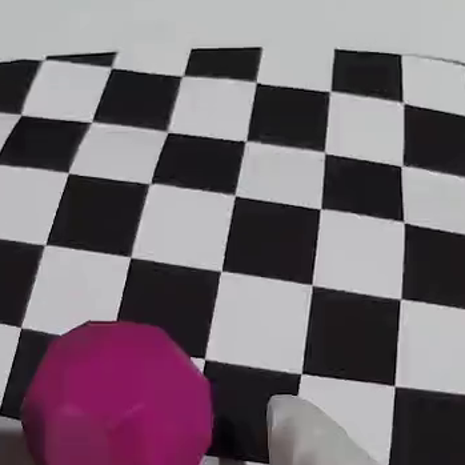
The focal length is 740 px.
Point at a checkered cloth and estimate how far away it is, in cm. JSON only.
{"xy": [348, 225], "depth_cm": 16.5}
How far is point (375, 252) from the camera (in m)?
0.162
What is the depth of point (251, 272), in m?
0.159
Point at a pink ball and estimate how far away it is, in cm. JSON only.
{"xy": [117, 419], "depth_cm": 11.3}
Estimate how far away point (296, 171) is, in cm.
17.3
